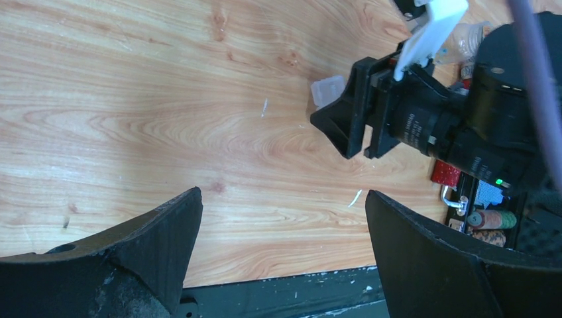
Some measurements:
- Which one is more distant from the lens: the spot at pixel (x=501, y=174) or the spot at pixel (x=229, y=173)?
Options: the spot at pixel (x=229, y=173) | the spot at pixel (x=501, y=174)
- the spot at pixel (x=229, y=173)
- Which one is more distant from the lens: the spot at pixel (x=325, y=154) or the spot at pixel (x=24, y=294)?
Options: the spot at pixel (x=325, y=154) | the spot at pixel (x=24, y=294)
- the spot at pixel (x=325, y=154)
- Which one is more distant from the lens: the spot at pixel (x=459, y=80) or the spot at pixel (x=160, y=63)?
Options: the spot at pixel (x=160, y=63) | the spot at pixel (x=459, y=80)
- the spot at pixel (x=459, y=80)
